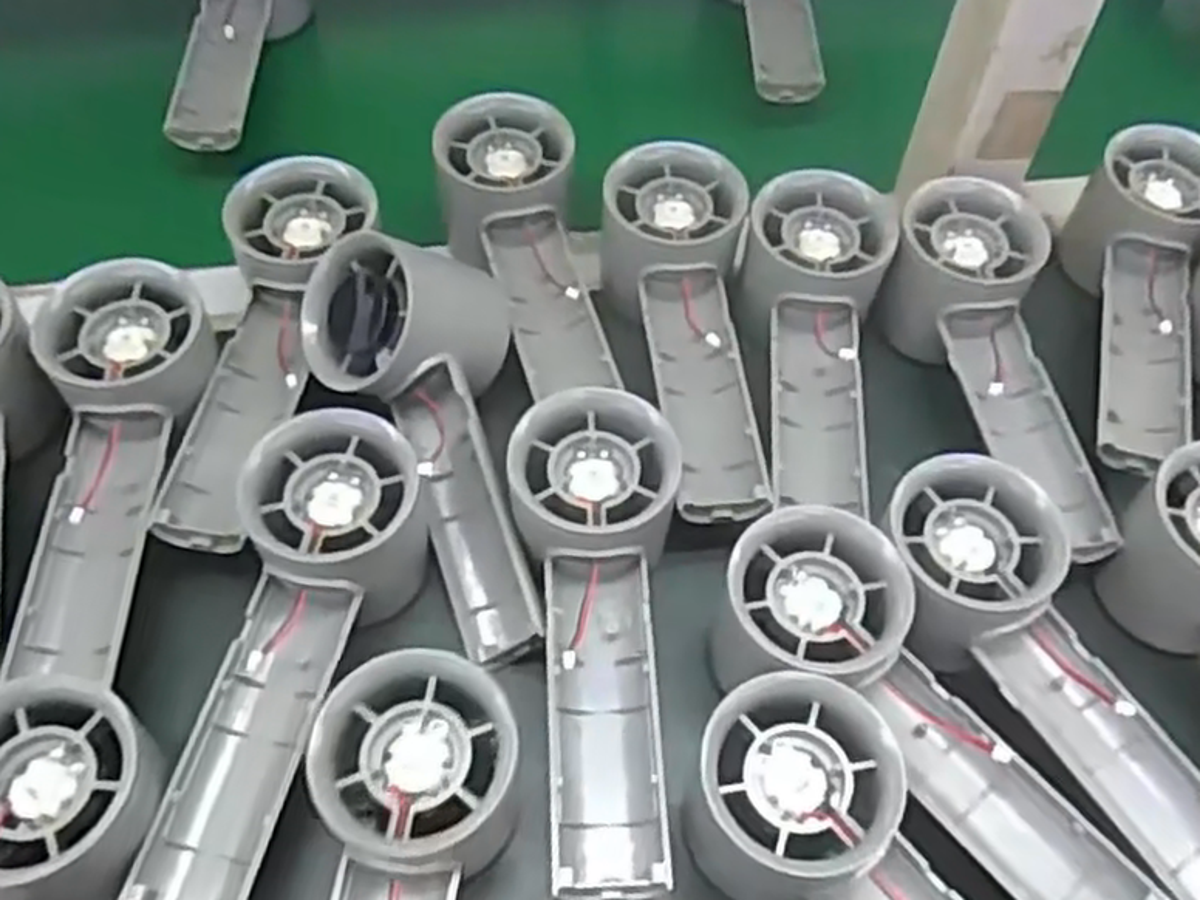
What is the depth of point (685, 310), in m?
0.405
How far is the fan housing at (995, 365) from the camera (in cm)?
41.7
